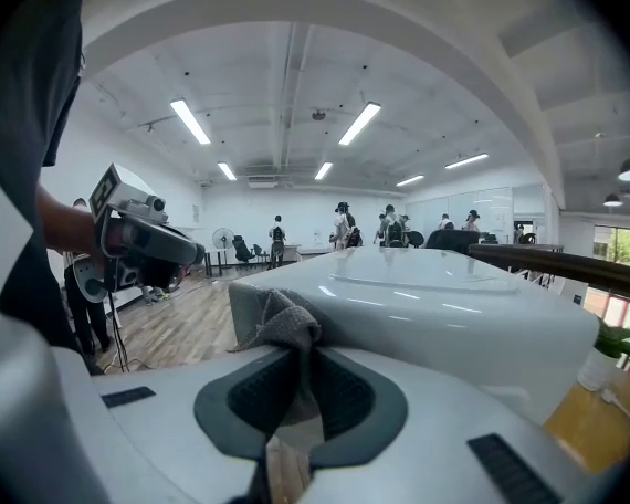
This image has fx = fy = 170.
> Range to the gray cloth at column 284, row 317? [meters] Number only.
0.097
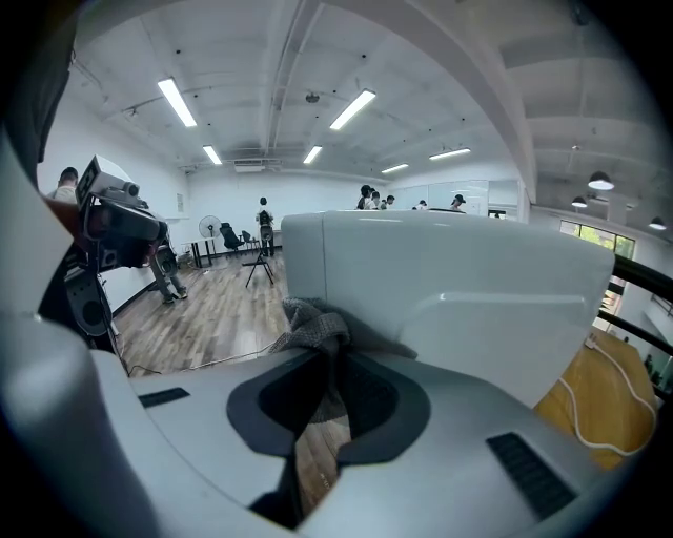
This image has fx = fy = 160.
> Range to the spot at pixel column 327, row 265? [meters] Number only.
0.108
